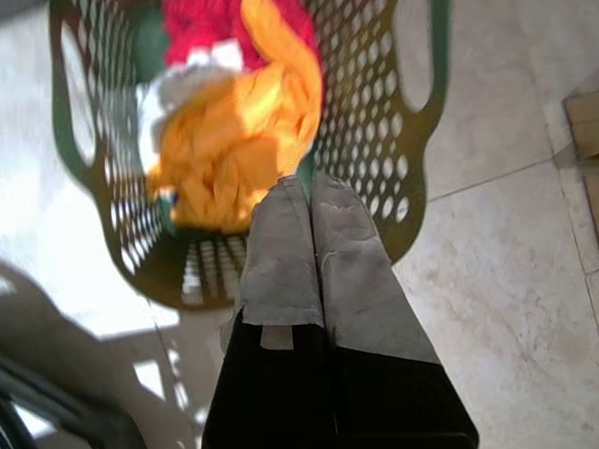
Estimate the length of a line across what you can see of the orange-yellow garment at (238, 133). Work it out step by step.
Real size ~ 28.0 cm
Endpoints: (185, 226), (296, 35)
Size in the image = sqrt((296 - 185)**2 + (226 - 35)**2) = 221 px
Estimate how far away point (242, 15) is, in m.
0.598
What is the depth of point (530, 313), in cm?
81.7
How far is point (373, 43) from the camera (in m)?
0.508
